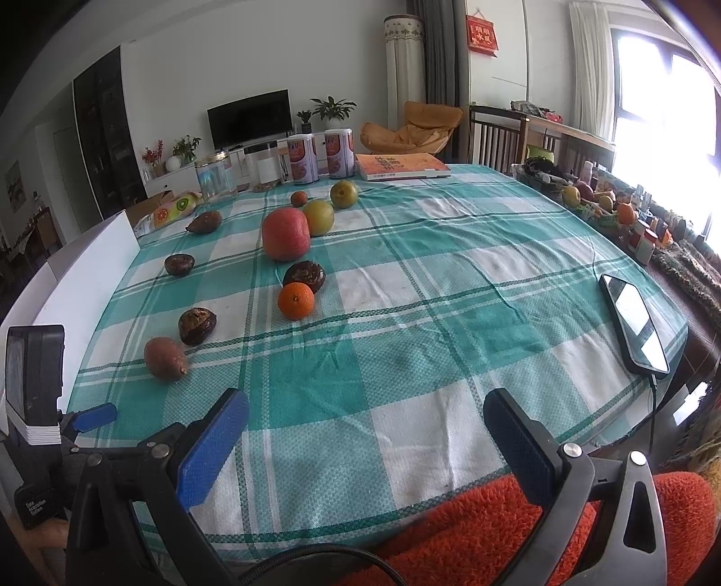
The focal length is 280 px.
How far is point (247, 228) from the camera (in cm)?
43.7
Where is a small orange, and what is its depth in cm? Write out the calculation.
Position in the image: (296, 299)
Edges: (288, 284), (303, 317)
Size in the image = √((303 − 288)² + (317 − 284)²) = 36 px
True size ≈ 3.4 cm
Distance from the camera = focal length × true size / size in the image = 280 × 3.4 / 36 = 26.4 cm
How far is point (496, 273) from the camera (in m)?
0.30
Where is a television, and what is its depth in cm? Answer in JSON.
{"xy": [256, 116], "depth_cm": 217.2}
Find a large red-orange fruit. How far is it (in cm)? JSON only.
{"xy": [286, 235], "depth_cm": 30.5}
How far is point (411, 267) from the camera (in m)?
0.32
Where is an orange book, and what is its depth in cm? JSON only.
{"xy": [374, 167], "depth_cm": 57.9}
